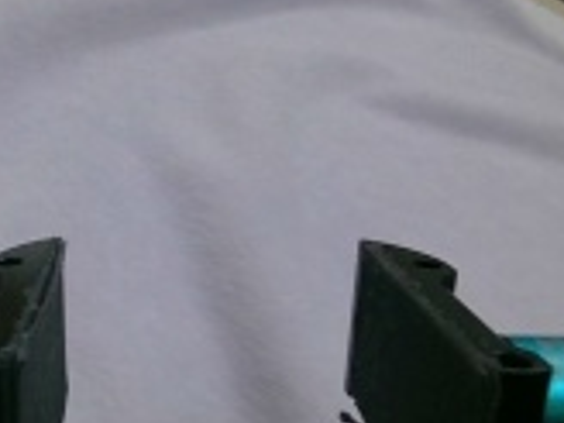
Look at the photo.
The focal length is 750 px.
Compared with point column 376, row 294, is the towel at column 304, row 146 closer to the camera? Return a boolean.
False
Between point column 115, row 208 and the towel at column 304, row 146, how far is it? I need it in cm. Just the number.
8.6
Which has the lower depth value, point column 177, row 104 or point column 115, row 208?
point column 115, row 208
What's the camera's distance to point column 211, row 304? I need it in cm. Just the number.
19.4
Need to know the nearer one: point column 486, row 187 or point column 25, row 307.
point column 25, row 307
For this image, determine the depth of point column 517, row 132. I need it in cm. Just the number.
34.3
